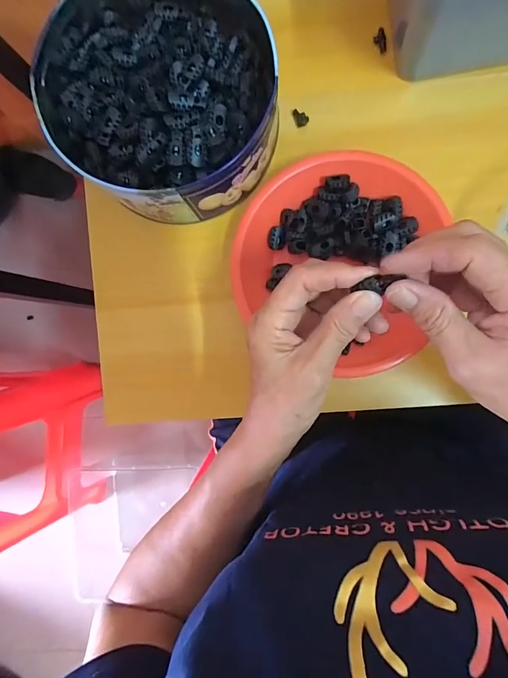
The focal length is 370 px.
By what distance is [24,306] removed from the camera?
0.940m

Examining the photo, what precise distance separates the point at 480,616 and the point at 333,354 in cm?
14.3

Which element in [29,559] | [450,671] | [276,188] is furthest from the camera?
[29,559]

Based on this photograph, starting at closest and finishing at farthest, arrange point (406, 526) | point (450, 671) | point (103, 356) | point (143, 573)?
point (450, 671), point (406, 526), point (143, 573), point (103, 356)

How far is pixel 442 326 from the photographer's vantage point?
203 mm

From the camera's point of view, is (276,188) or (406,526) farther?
(276,188)

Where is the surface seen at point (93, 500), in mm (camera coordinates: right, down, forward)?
(-399, 405, 943)

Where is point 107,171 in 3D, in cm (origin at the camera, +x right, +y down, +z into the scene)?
(-13.0, -14.9, 33.4)

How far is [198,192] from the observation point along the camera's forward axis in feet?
1.023

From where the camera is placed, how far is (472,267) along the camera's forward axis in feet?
0.604

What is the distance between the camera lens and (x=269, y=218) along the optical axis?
1.133 ft

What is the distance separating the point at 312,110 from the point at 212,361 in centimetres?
26.5

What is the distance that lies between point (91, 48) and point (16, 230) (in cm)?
76.8

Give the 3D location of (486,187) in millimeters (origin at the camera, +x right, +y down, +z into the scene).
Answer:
(225, -146, 349)

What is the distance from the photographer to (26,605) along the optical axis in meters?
1.105

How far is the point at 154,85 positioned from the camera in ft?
1.014

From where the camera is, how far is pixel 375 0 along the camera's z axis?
13.47 inches

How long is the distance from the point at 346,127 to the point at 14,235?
90.9 centimetres

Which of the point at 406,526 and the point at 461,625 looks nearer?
the point at 461,625

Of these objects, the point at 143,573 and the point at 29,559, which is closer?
the point at 143,573

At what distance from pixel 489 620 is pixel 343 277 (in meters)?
0.181

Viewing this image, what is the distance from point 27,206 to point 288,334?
995mm

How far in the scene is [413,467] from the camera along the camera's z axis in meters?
0.362
